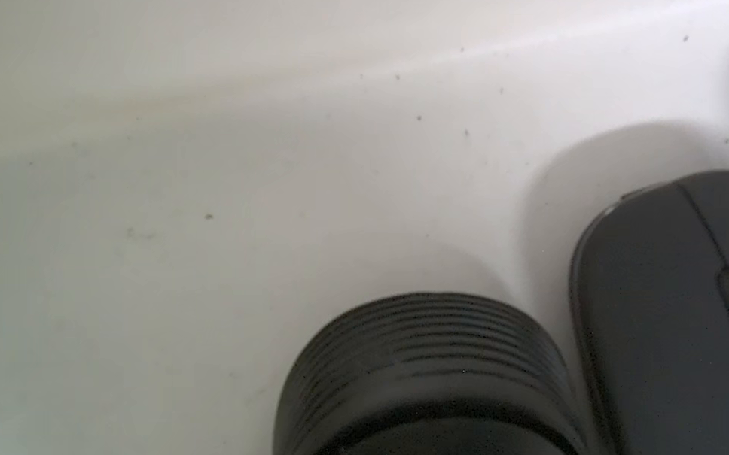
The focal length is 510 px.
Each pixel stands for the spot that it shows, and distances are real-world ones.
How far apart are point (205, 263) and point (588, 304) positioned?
76 mm

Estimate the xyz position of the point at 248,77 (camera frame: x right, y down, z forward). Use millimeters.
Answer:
(-22, -27, 105)

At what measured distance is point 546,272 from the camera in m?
0.108

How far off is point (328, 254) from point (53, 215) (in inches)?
2.01

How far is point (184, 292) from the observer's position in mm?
104

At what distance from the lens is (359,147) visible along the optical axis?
0.106 meters

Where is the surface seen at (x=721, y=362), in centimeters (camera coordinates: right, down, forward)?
(6.9, 2.4, 8.8)

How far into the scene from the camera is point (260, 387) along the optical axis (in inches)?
4.15

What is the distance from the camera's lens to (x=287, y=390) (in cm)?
9.7

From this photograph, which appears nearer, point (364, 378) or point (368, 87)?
point (364, 378)

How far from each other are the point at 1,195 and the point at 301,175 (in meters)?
0.054

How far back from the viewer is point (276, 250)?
0.105 metres

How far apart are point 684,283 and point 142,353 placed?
10.6 cm

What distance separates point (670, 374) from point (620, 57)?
65mm

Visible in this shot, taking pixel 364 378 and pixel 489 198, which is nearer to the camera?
pixel 364 378

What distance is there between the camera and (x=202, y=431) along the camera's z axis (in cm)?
10.5

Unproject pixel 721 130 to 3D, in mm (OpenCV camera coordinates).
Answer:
(84, -21, 110)

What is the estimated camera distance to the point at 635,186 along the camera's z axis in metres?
0.109

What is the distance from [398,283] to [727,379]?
0.220 ft

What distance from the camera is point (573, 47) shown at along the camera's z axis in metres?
0.108

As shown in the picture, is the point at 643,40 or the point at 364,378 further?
the point at 643,40
